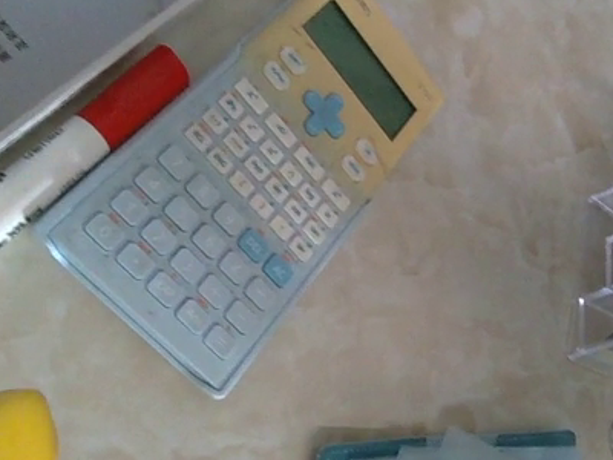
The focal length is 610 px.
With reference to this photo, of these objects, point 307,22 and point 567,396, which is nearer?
point 307,22

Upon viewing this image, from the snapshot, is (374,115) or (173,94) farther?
(374,115)

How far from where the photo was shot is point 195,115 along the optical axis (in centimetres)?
20.5

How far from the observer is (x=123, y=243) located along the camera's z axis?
189 millimetres

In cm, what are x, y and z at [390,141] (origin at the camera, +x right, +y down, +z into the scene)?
(3.5, -3.7, 25.0)

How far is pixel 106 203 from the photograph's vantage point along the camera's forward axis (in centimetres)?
18.8

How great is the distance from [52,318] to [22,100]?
0.233ft

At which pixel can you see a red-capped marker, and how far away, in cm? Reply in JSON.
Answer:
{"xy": [19, 192], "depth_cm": 17.6}

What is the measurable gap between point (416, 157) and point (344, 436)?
0.126 metres

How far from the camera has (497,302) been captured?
298mm

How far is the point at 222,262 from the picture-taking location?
0.671 feet

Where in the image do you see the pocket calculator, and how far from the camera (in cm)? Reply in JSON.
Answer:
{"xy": [241, 177], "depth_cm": 21.0}

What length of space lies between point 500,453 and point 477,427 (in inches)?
0.59

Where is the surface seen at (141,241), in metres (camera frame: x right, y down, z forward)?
(-0.051, 0.003, 0.193)

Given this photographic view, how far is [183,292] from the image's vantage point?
19.7 cm

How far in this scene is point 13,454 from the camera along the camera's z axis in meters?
0.087

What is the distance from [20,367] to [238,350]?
0.066 metres

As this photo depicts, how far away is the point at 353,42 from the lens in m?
0.245

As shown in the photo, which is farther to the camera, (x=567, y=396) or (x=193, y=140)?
(x=567, y=396)
